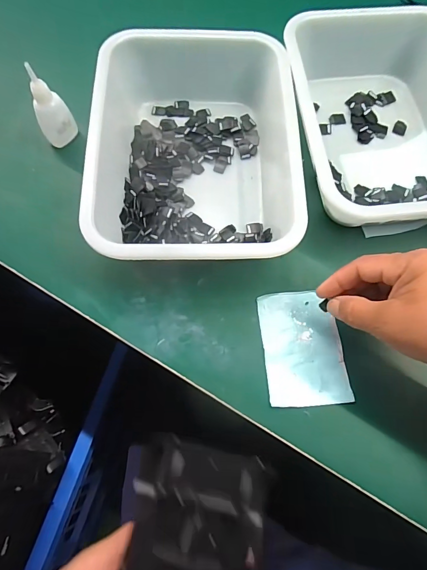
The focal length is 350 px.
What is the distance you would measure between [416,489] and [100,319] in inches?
11.97

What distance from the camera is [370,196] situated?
360 millimetres

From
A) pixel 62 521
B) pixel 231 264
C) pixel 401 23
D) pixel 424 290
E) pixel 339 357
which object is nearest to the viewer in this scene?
pixel 424 290

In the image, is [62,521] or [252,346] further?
[62,521]

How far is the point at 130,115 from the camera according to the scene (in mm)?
383

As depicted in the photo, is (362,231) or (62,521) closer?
(362,231)

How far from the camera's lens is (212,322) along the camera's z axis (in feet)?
1.043

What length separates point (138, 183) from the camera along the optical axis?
0.357 meters

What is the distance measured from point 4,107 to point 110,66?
5.95 inches

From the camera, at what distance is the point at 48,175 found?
374 mm

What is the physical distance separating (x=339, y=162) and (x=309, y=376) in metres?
0.234

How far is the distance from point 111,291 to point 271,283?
150 millimetres

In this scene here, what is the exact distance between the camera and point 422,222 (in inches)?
13.82

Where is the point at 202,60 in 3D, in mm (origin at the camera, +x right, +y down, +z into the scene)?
(-12, -257, 408)

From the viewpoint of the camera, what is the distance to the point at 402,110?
15.98 inches

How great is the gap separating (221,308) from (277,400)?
0.095 m

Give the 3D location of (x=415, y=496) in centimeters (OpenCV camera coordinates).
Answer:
(16.3, 17.1, 27.4)

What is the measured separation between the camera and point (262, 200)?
0.360 metres

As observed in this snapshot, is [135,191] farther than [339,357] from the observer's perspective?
Yes

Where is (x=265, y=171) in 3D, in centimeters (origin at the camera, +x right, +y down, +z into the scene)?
(5.5, -11.9, 36.9)

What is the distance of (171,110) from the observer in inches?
15.85

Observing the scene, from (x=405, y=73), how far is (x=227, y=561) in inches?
20.05

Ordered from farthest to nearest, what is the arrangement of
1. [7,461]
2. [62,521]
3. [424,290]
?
1. [62,521]
2. [7,461]
3. [424,290]
